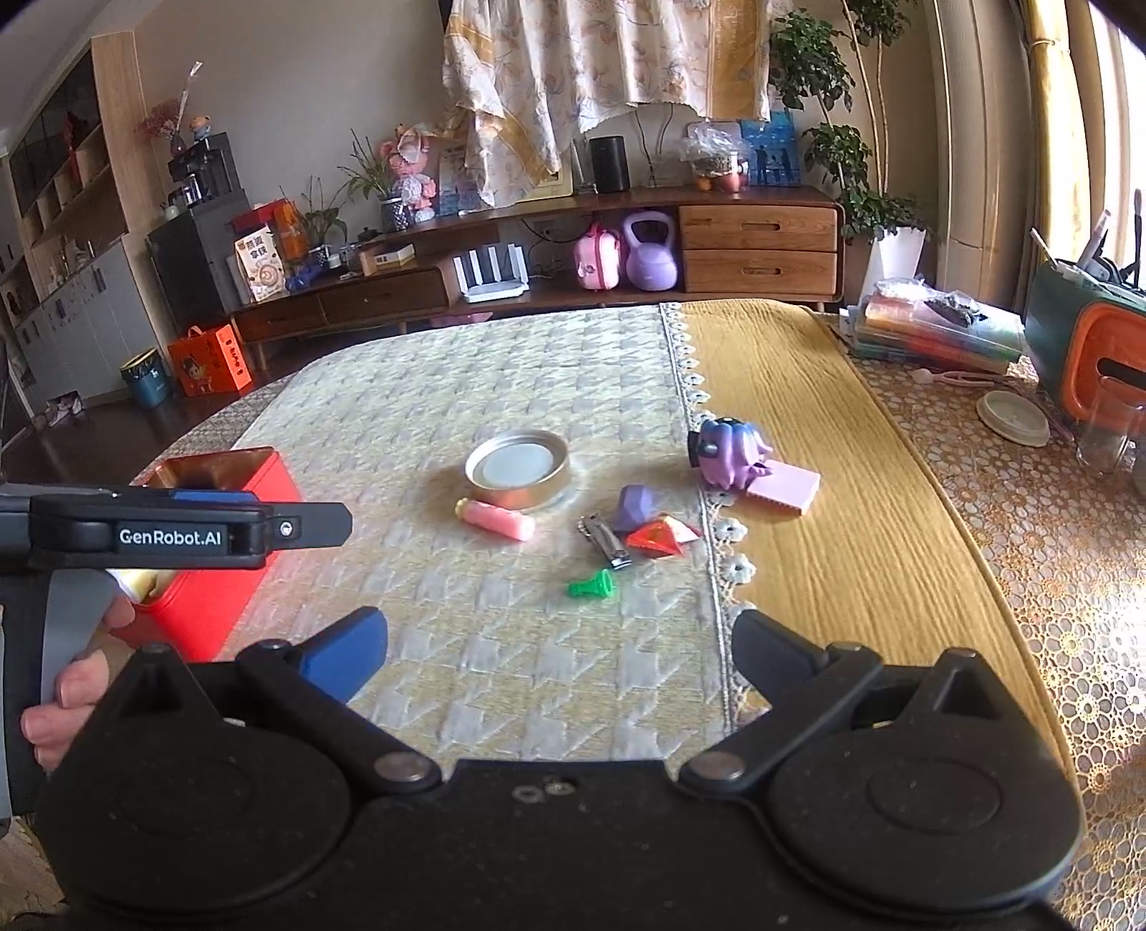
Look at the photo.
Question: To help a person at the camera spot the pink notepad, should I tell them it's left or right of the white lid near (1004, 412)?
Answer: left

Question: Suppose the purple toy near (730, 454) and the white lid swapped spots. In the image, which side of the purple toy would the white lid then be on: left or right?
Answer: left

